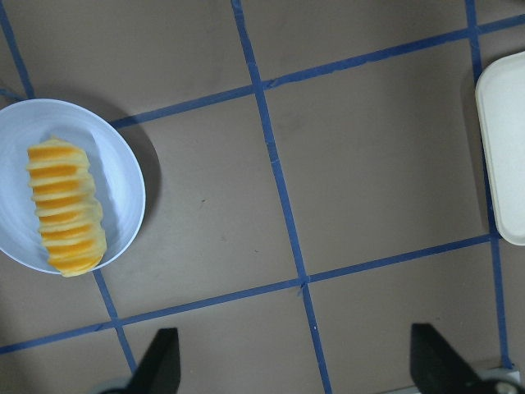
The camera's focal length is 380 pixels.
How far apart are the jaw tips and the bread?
33.2 cm
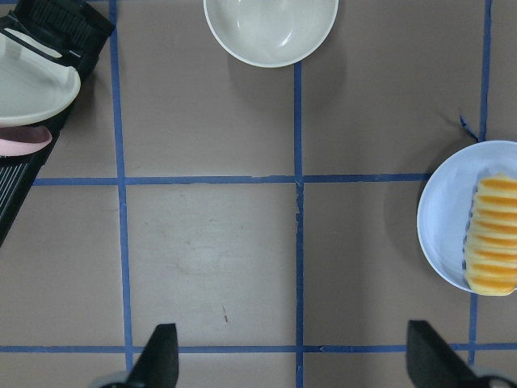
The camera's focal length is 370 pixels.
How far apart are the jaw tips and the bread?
41.1 cm
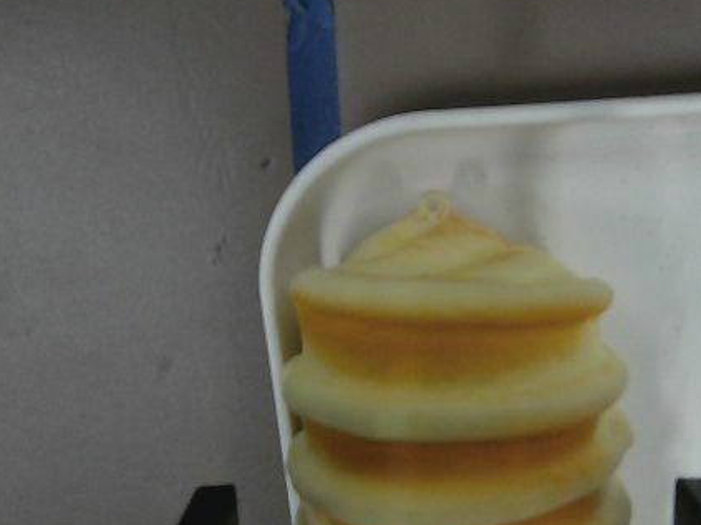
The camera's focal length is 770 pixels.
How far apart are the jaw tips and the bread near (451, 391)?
4.6 cm
